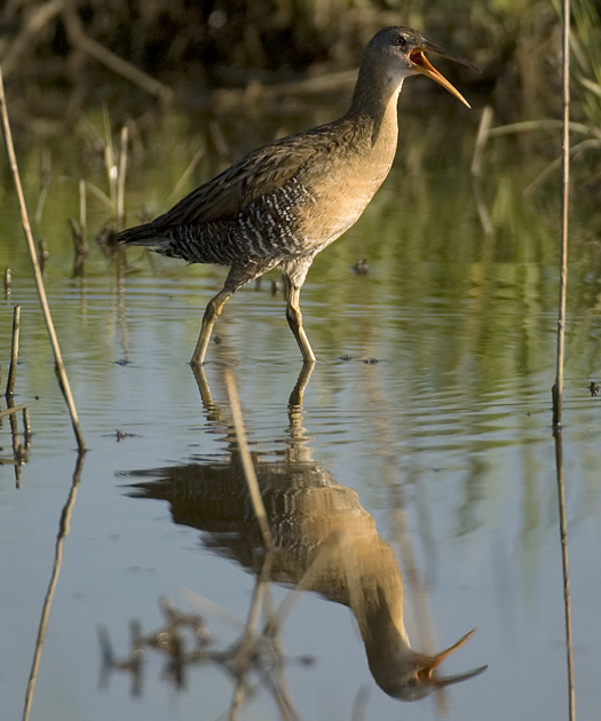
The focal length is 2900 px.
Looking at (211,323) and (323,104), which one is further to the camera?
(323,104)

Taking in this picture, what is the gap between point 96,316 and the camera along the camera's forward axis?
15.3 m

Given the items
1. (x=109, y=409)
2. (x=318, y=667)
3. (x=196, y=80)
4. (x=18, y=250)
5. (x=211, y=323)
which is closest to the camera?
(x=318, y=667)

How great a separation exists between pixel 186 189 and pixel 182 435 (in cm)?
1208

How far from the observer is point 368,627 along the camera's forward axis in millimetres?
7680

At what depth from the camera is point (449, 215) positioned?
2208 centimetres

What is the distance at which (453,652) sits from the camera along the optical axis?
7.32 m

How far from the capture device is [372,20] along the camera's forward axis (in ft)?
118

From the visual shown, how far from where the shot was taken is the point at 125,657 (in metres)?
7.14

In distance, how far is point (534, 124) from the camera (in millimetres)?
20062

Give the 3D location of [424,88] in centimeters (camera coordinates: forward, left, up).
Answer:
(3781, -161, 355)

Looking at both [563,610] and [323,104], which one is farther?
[323,104]

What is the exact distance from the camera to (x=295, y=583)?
26.6 feet

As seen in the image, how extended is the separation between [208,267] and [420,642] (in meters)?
11.3

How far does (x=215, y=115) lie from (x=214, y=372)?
21751mm

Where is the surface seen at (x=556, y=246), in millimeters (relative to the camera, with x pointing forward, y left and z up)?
(19844, -1756, 780)

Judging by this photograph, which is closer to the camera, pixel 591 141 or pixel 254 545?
pixel 254 545

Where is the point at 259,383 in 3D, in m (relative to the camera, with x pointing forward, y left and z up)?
(12.93, 0.18, -0.10)

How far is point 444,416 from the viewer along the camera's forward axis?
38.0 feet

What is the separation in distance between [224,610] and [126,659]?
2.13 ft

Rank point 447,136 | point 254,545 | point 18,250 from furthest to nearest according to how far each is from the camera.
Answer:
point 447,136 > point 18,250 > point 254,545

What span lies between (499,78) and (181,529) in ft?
86.2

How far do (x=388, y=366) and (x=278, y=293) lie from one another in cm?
389
